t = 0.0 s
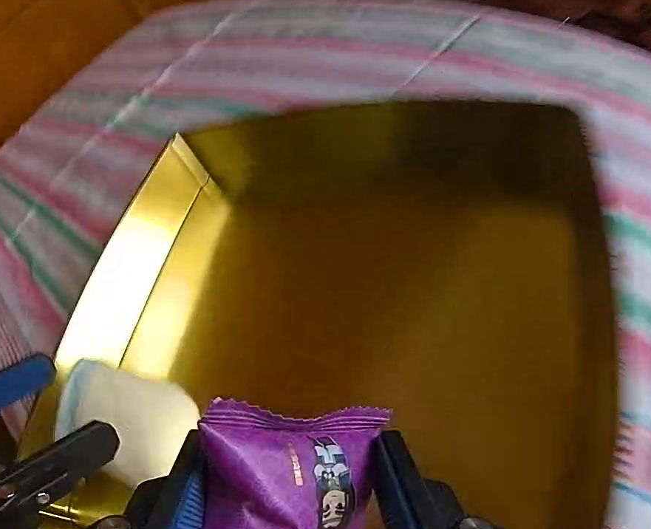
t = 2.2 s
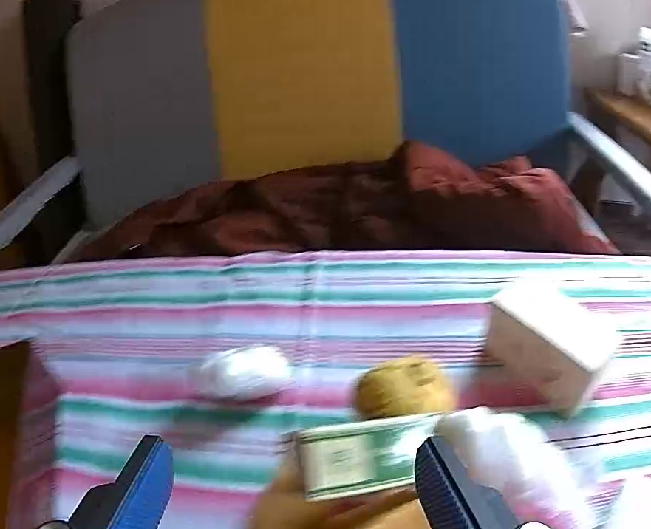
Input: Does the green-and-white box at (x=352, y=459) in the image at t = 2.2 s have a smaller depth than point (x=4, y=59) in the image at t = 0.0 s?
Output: Yes
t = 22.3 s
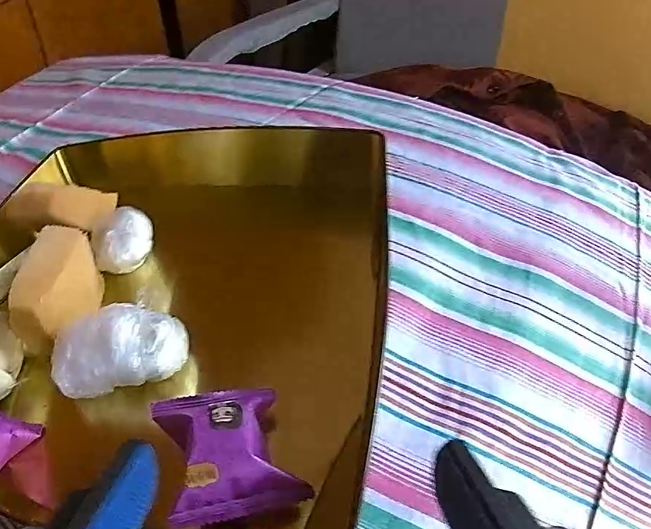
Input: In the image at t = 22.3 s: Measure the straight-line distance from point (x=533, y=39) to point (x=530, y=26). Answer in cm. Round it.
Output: About 3 cm
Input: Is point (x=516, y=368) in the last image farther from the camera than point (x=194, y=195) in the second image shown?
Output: No
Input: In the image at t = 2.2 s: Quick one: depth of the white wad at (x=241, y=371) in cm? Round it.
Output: About 29 cm
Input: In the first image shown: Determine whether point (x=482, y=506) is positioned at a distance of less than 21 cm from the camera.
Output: Yes
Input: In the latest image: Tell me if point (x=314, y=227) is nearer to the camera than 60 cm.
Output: Yes
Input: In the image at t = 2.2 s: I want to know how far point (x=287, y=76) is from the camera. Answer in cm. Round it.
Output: About 87 cm
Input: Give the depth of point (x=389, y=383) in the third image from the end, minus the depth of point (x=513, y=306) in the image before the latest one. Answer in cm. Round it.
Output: -12 cm
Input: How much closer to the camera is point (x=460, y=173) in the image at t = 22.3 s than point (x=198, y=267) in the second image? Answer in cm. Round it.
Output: 10 cm
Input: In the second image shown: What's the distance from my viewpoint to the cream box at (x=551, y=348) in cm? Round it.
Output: About 29 cm
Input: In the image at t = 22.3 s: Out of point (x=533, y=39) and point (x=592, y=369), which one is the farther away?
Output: Point (x=533, y=39)
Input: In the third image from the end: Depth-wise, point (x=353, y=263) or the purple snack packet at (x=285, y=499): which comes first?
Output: The purple snack packet at (x=285, y=499)
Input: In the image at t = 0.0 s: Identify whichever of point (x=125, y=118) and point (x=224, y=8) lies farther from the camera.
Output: Point (x=224, y=8)
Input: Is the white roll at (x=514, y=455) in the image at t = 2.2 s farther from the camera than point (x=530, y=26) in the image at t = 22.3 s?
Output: No
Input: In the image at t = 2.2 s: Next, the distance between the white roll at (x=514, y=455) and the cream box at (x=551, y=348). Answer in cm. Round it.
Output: About 13 cm
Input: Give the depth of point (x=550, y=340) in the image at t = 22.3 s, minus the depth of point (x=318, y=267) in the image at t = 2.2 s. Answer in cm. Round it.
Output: -20 cm
